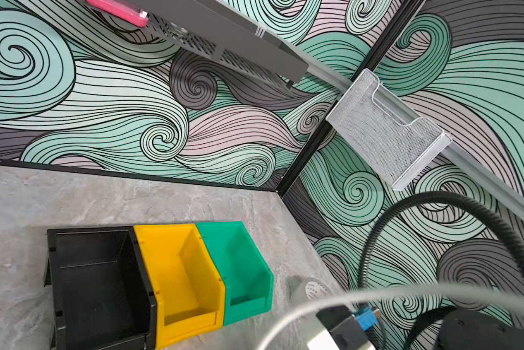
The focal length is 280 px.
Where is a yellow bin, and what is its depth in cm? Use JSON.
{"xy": [189, 287], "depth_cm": 53.5}
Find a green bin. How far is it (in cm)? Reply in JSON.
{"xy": [241, 266], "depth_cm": 61.3}
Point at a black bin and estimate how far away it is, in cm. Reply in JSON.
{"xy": [104, 298], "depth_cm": 44.5}
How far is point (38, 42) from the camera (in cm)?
46.6
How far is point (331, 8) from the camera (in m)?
0.648
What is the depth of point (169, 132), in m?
0.692
